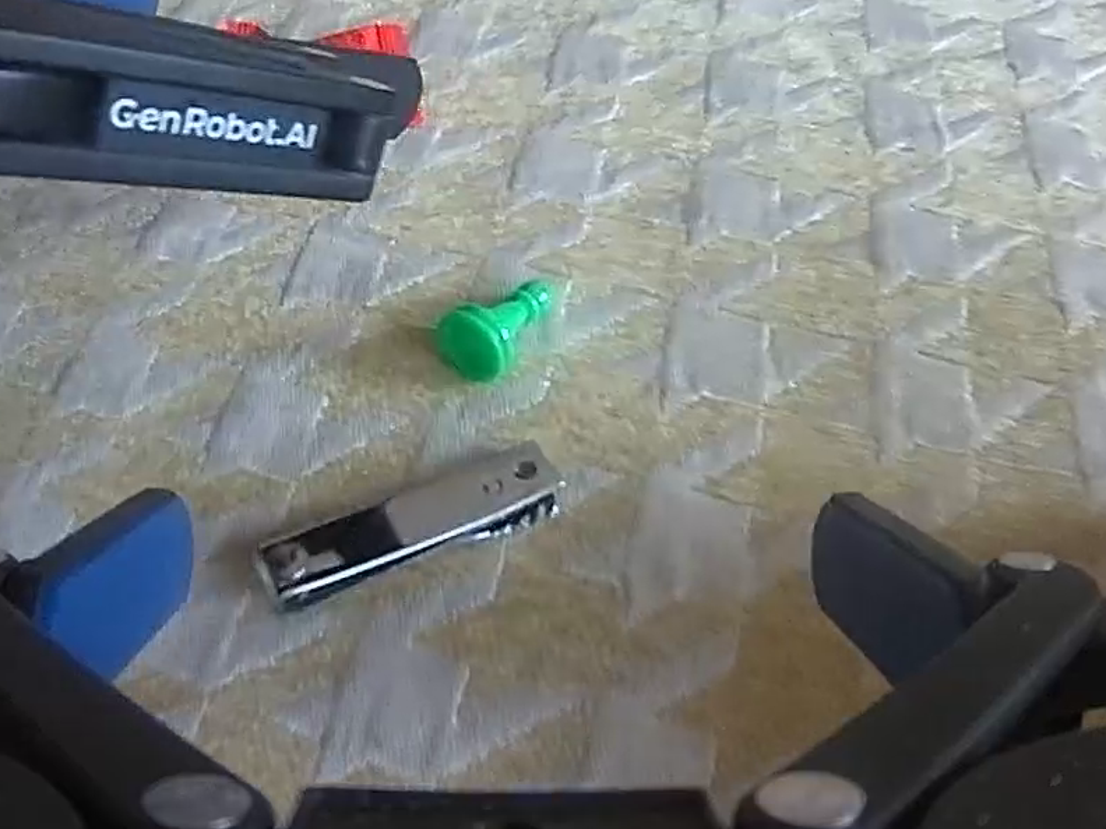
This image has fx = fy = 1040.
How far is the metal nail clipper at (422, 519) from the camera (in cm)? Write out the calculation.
Real span ≈ 5.6 cm
Edges: (264, 578), (555, 471)
Span in the image = sqrt((555 - 264)^2 + (578 - 471)^2) = 310 px
Depth = focal length * real span / span in the image = 1040 * 5.6 / 310 = 18.8 cm
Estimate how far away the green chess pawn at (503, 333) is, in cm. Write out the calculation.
Real span ≈ 2.4 cm
Edges: (440, 356), (548, 317)
Span in the image = sqrt((548 - 440)^2 + (356 - 317)^2) = 115 px
Depth = focal length * real span / span in the image = 1040 * 2.4 / 115 = 21.7 cm
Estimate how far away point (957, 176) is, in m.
0.242
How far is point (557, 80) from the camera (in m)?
0.280
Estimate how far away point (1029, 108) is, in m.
0.257
